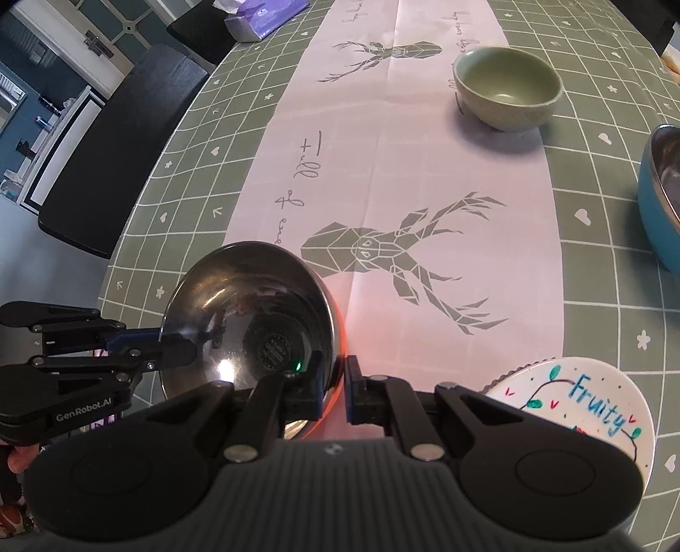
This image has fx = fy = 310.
Comparing the runner at (418, 148) with the surface at (537, 177), the nearer to the camera is the surface at (537, 177).
The distance between the camera and the surface at (401, 104) comes out to 29 cm.
As for the surface at (596, 246) and the surface at (392, 34), the farther away is the surface at (392, 34).
The surface at (151, 529) lies at roughly 3 cm from the camera.
In the comparison between the surface at (86, 197) and the surface at (382, 219), the closer to the camera is the surface at (382, 219).
Taking depth into account, the runner at (418, 148) and the surface at (151, 529) are 30 cm apart.
The surface at (382, 219) and the surface at (392, 34) are 33 cm apart.
